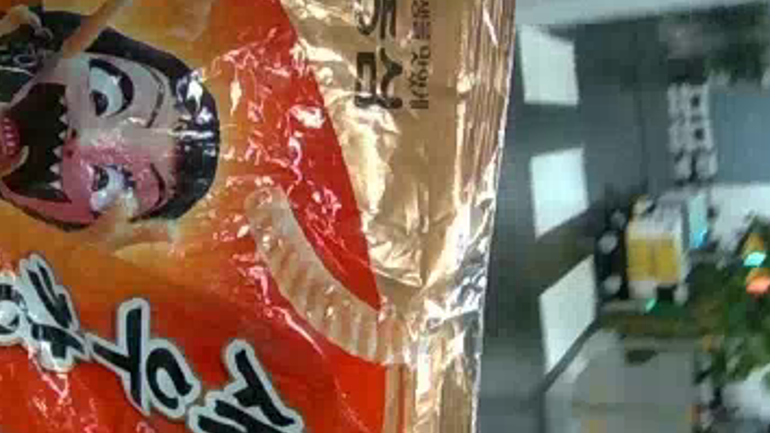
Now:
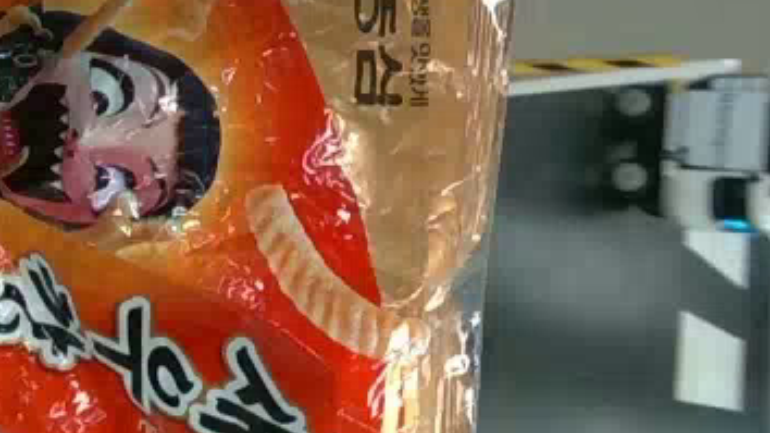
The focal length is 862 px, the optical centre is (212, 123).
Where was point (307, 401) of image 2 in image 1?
moved
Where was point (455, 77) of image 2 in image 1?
moved
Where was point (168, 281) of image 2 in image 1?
moved
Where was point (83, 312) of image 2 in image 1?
moved
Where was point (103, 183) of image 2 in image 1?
moved
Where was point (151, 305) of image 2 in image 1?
moved
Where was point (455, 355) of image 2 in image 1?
moved
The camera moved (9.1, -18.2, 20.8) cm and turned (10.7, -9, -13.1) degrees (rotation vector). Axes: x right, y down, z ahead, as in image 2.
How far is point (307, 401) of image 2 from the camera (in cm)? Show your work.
Same point in image 1: it moved, so can't triangulate
Depth by eye ≈ 16.0 cm
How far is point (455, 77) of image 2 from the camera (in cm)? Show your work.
Same point in image 1: it moved, so can't triangulate
Depth by eye ≈ 15.8 cm
